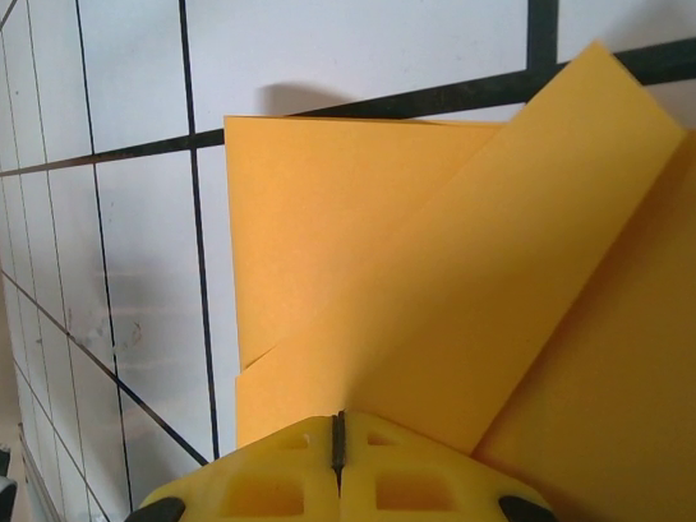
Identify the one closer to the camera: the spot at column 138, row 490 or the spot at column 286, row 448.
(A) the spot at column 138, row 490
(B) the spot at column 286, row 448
(B) the spot at column 286, row 448
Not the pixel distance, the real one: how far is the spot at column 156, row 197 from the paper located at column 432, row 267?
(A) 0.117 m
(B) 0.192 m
(A) 0.117 m
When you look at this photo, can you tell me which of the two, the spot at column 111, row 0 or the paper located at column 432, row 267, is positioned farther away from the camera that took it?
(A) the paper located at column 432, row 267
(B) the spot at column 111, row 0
(B) the spot at column 111, row 0
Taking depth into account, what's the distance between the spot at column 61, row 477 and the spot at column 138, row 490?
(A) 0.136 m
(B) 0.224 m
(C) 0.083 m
(B) 0.224 m
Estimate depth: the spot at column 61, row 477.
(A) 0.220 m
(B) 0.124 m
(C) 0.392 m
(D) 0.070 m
(C) 0.392 m
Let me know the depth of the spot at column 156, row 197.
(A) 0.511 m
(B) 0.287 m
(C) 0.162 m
(C) 0.162 m
